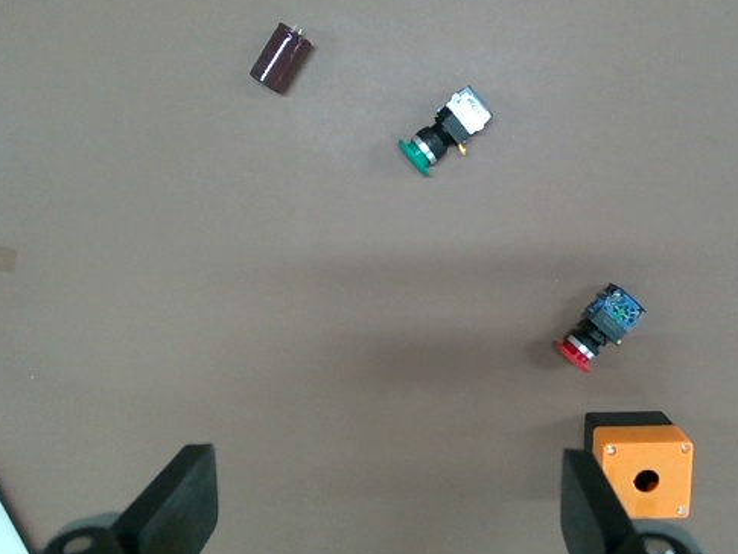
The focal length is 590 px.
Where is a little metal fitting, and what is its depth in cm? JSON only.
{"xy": [461, 119], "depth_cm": 49.0}
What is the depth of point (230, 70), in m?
0.510
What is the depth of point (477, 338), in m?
0.547
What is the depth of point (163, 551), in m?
0.122
